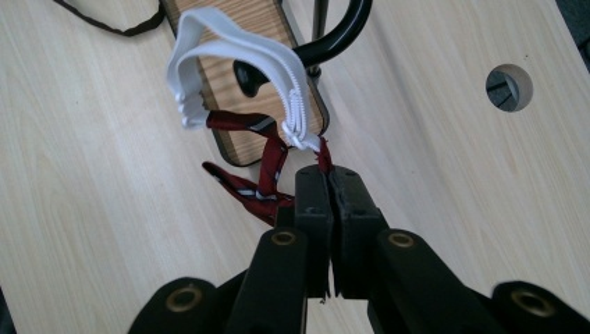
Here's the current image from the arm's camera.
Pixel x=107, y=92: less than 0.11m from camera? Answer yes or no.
no

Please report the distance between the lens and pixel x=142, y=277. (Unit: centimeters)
27.4cm

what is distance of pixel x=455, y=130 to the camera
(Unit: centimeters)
29.5cm

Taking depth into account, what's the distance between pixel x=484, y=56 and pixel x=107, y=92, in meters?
0.370m

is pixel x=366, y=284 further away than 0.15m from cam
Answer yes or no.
no

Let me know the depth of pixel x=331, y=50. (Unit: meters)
0.089m

